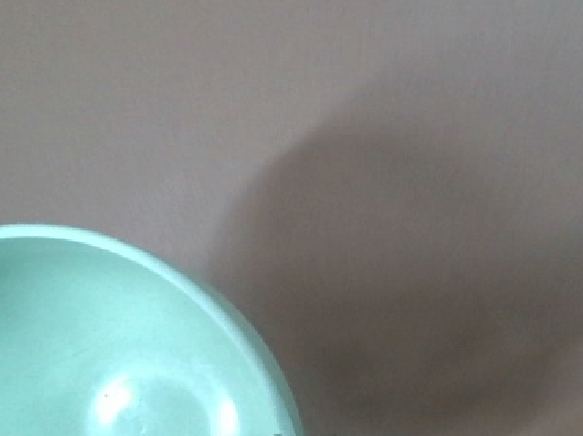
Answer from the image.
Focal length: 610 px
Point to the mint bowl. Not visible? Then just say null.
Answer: (44, 414)
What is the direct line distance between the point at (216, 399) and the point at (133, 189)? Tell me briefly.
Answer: ~11.1 centimetres
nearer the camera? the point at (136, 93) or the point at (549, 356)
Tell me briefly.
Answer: Should be the point at (549, 356).
